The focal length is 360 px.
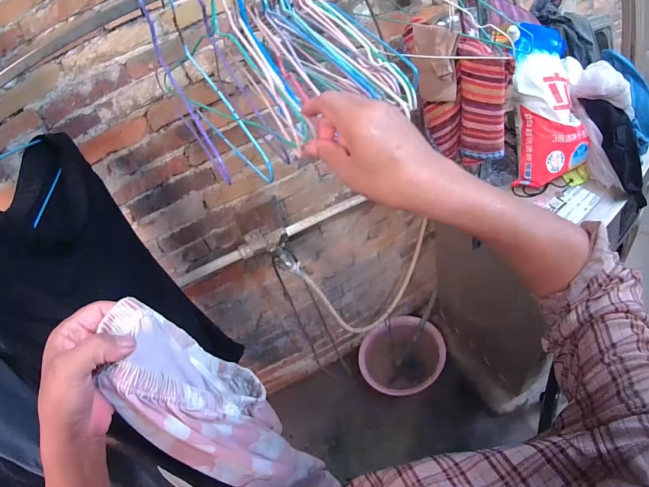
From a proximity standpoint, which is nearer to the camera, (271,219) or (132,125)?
(132,125)

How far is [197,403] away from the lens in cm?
29.3

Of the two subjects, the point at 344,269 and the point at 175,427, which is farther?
the point at 344,269

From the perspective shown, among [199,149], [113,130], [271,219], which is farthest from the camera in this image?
[271,219]

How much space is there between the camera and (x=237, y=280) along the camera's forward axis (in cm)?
107.3

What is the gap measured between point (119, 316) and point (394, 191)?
23.2 cm

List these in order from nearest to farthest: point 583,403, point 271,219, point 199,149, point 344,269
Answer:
point 583,403 → point 199,149 → point 271,219 → point 344,269

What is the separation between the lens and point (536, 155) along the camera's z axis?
2.545 ft

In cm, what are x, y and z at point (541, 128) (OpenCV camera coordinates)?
(54.4, -26.0, 75.0)

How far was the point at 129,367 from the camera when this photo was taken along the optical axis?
0.225 meters

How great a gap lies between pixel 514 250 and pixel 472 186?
0.069 metres

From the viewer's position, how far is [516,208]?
27.9 centimetres

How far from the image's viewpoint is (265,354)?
1.327 m

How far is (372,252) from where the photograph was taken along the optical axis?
127.3cm

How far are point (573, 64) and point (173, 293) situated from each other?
4.126 ft

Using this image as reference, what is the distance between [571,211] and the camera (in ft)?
2.406

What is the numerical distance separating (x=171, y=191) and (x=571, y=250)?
81.3 cm

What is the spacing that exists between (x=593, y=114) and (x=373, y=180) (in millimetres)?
839

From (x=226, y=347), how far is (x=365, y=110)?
91.1cm

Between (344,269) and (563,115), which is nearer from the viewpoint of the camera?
(563,115)

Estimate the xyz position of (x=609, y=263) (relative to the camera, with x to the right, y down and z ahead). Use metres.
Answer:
(0.278, 0.033, 0.273)

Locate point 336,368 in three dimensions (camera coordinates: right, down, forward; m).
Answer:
(0.056, 0.544, 1.513)

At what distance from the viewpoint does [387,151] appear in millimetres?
265
